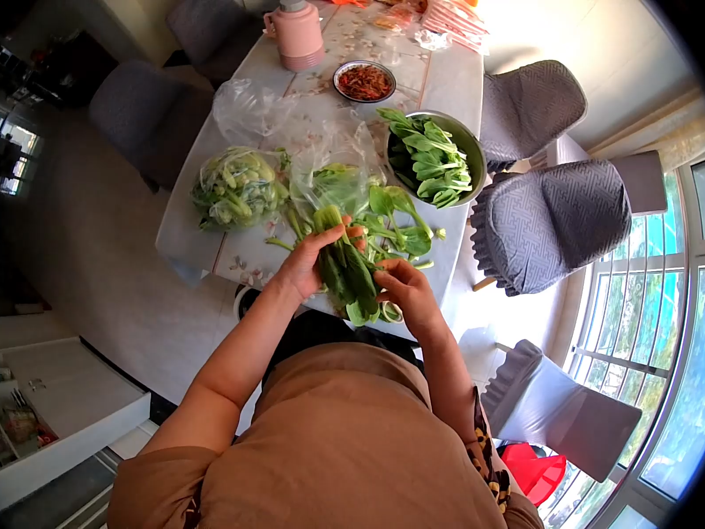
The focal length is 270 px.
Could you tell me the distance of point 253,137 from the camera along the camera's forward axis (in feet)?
2.062

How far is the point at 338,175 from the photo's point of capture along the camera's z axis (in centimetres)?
61.3

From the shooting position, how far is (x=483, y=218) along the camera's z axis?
107.8 centimetres

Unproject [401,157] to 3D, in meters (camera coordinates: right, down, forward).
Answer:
(0.113, -0.239, 0.572)

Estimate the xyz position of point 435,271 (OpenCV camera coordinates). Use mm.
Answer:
(200, 16, 633)

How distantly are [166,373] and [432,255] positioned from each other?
61.75 inches

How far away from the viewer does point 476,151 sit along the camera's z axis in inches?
23.53

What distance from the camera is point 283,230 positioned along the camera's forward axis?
0.627 meters

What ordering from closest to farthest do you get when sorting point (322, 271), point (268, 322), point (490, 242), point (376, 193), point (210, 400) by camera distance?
point (210, 400) < point (268, 322) < point (322, 271) < point (376, 193) < point (490, 242)

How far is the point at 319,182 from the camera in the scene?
53.8cm

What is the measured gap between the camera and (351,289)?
437 millimetres

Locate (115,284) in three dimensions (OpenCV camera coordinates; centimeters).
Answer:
(-138.5, 11.1, 114.4)

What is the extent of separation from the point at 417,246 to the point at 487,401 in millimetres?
1043

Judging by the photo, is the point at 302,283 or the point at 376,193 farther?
the point at 376,193

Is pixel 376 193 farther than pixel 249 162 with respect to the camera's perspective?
Yes

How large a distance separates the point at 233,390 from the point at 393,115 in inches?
25.61

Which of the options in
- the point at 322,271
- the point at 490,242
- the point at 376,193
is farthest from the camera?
the point at 490,242

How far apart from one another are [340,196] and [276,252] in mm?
200

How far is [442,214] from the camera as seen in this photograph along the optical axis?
2.134ft

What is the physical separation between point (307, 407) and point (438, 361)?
20.4cm

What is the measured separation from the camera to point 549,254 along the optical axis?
95.6 cm

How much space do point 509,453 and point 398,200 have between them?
123.2cm

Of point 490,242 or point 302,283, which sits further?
point 490,242
